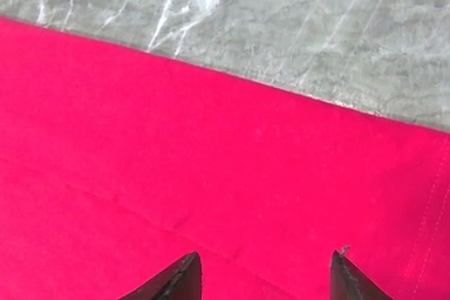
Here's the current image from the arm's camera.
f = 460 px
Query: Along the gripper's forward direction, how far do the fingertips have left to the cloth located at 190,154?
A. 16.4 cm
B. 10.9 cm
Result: B. 10.9 cm
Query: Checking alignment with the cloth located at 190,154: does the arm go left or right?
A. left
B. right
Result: A. left
